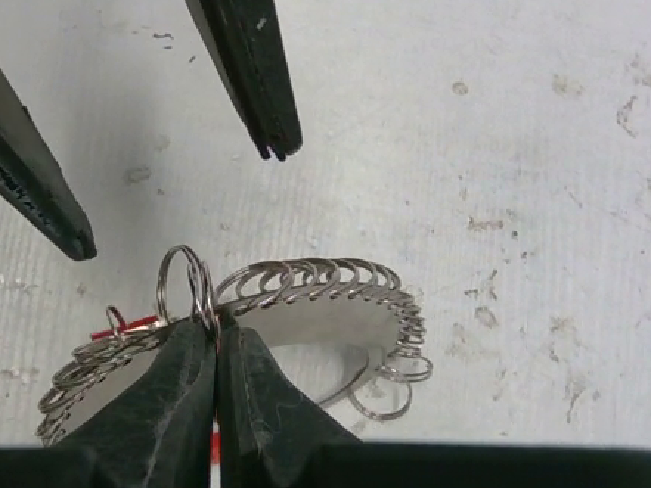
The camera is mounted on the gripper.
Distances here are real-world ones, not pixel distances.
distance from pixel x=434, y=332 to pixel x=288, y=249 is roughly 68 mm
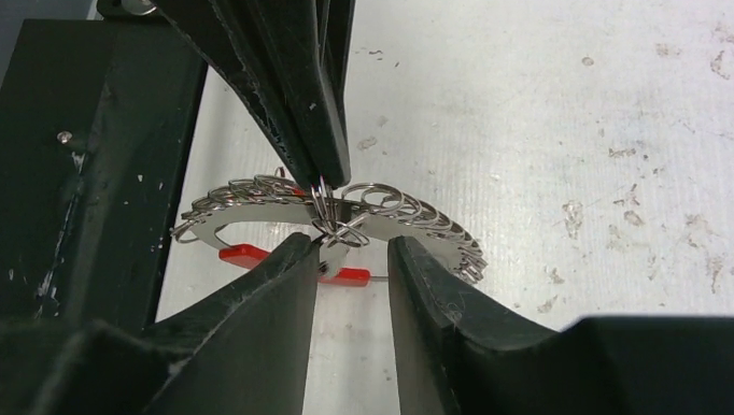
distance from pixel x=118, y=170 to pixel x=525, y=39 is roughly 266 mm
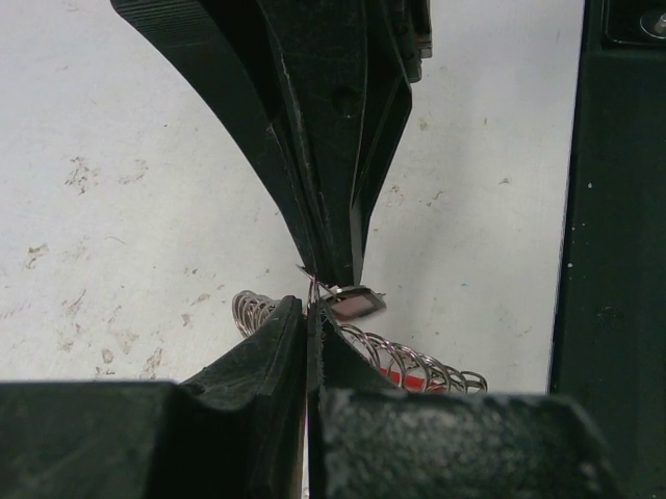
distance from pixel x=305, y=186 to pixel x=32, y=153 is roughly 335 mm
